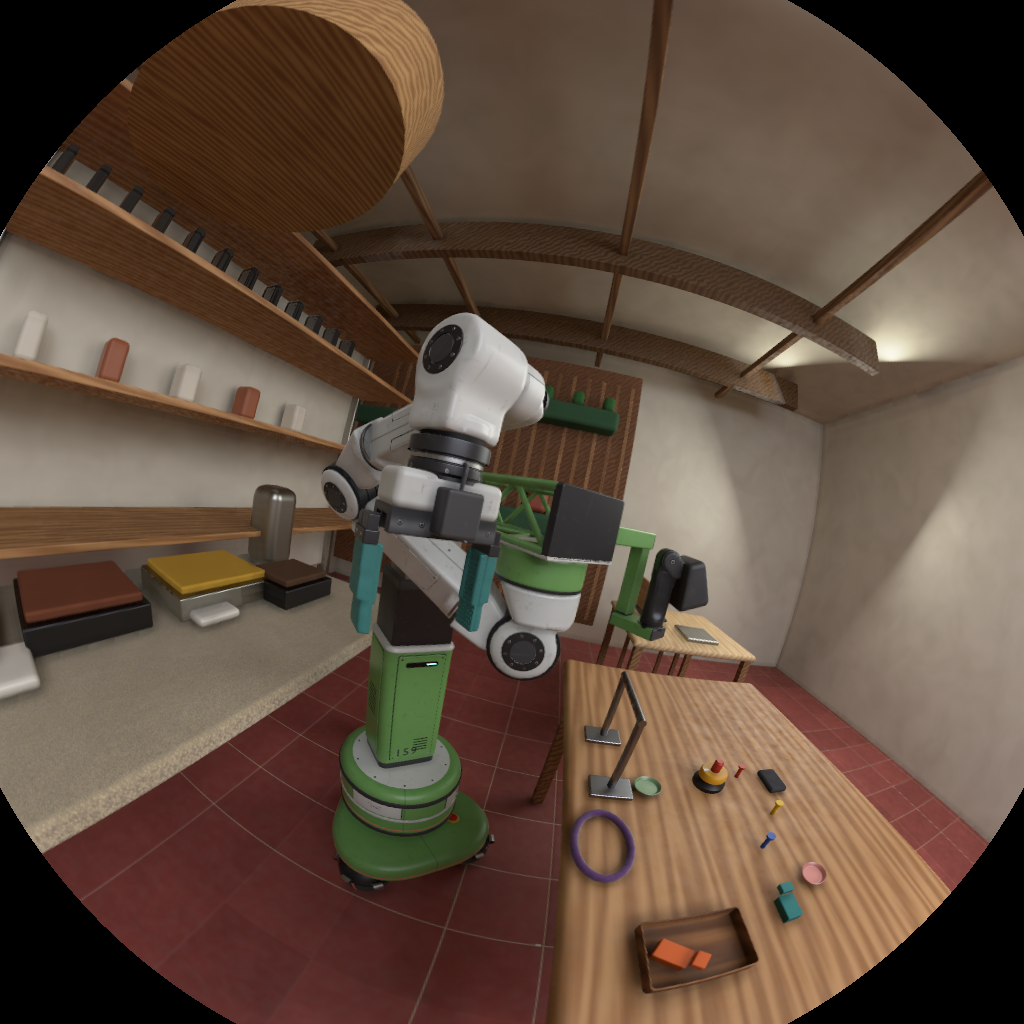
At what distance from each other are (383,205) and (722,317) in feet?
8.906

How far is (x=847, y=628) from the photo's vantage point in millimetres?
2248

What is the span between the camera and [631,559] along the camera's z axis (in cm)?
61.5

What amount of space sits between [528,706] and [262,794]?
1740 millimetres

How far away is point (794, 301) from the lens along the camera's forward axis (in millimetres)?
1481

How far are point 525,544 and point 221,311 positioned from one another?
175.2cm

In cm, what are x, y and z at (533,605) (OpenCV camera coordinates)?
(3.0, 12.9, 47.2)

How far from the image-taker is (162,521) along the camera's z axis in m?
0.962

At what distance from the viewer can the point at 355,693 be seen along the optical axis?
1801 millimetres

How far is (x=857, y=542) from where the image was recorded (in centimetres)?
238.2

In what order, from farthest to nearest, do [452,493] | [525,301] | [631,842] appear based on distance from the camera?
[525,301] → [631,842] → [452,493]

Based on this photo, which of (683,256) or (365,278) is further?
(365,278)

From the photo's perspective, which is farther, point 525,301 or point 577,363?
point 577,363

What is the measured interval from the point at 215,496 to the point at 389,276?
2.459 m

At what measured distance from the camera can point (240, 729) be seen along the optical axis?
49.9 cm

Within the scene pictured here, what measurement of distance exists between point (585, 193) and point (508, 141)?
0.548 metres

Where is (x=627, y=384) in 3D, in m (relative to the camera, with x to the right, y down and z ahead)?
(1.094, -1.208, 3.049)

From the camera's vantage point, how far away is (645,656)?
3.397 m

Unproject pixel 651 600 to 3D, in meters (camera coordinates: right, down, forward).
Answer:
(0.241, 0.153, 0.559)

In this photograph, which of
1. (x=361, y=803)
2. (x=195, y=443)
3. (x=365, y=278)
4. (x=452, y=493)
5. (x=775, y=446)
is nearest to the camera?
(x=452, y=493)

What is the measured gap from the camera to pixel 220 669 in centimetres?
60.9

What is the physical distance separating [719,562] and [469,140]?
4.276 m

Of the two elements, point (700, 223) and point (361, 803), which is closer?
point (361, 803)
